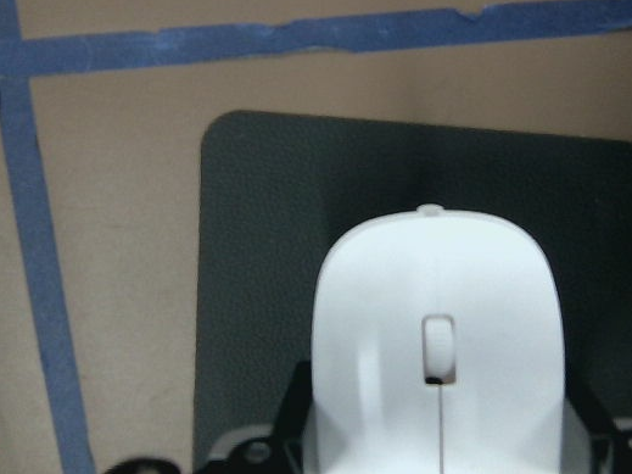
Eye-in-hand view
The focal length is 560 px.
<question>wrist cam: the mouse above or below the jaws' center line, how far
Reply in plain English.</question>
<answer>Target offset 1.2 inches up.</answer>
